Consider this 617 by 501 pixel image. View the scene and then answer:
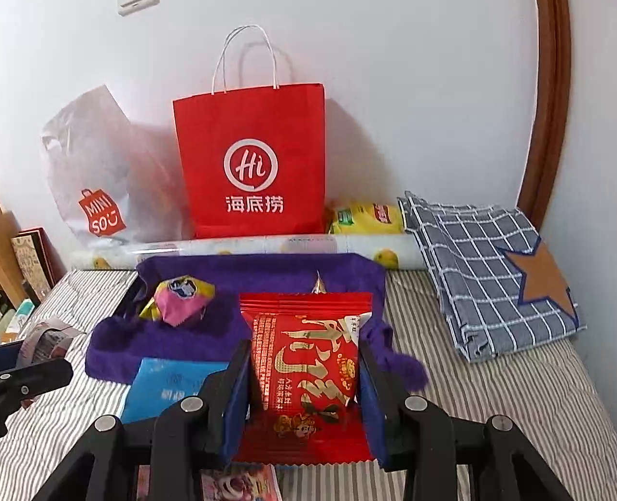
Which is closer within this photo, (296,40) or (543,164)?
(296,40)

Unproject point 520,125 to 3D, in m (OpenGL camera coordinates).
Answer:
(0.439, 0.270, -0.465)

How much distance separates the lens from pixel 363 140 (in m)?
0.517

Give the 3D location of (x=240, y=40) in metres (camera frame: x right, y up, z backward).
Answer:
(-0.113, 0.367, -0.412)

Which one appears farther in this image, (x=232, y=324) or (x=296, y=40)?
(x=296, y=40)

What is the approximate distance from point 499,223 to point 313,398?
52.8 cm

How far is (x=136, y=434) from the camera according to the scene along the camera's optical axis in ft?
0.206

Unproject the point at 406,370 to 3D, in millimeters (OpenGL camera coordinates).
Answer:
(103, -123, -281)

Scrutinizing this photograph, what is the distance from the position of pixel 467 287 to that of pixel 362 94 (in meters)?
0.361

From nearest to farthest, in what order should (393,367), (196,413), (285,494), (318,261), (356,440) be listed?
(196,413), (356,440), (285,494), (393,367), (318,261)

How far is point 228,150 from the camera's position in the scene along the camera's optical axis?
422mm

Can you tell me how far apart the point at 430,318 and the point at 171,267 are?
1.290 ft

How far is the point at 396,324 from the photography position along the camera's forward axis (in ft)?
1.201

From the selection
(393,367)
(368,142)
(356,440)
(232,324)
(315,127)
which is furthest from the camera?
(368,142)

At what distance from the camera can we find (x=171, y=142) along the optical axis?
0.512 meters

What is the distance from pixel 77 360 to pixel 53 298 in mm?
198

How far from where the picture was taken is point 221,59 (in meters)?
0.428

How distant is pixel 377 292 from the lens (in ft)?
1.238

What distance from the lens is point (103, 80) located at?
0.425m

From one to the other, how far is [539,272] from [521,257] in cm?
4.4

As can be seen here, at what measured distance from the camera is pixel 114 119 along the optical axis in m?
0.378

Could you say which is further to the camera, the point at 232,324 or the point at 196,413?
the point at 232,324

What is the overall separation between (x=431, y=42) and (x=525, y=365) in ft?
1.745
